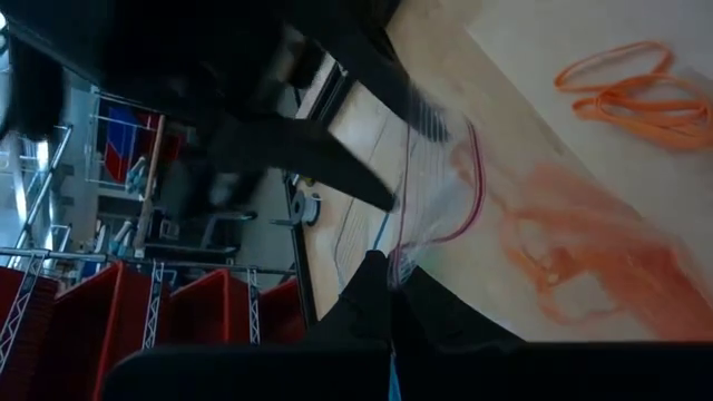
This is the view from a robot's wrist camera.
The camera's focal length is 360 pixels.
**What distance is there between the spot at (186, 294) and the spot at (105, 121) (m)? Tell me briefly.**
The estimated distance from the spot at (105, 121) to the spot at (186, 294) is 3.21 m.

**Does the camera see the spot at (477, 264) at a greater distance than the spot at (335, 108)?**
no

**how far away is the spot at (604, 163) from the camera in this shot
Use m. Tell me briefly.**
Measured from the camera, the spot at (604, 163) is 0.27 m away.

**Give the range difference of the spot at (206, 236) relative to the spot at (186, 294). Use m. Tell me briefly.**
The spot at (206, 236) sits deeper in the scene than the spot at (186, 294), by 2.39 m.

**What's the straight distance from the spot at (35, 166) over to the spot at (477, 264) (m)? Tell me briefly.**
As the crow flies, the spot at (35, 166) to the spot at (477, 264) is 4.89 m.

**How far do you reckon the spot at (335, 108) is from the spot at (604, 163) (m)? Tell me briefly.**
The 3D distance between the spot at (335, 108) and the spot at (604, 163) comes to 0.50 m.

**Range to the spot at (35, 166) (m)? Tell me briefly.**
The camera sees the spot at (35, 166) at a depth of 3.73 m.

